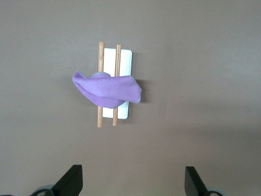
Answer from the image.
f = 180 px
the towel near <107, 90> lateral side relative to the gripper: left
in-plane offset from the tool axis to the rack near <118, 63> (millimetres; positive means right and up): [-70, 167]
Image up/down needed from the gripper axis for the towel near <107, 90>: up
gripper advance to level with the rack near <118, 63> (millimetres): 358
